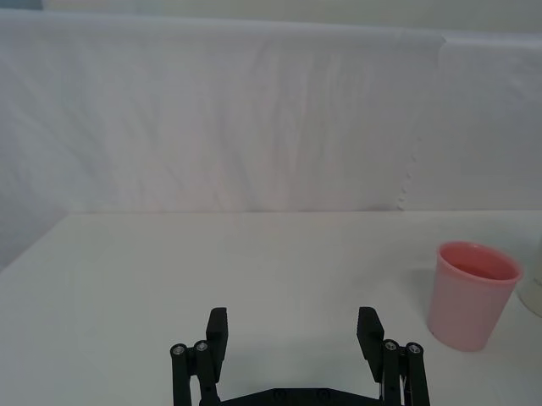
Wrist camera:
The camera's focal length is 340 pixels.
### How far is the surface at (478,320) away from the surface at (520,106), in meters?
0.44

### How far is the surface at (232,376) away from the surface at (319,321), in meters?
0.11

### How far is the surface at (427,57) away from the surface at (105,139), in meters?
0.52

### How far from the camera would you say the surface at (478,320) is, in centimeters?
31

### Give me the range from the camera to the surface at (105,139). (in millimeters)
533

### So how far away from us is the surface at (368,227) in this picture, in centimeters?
57

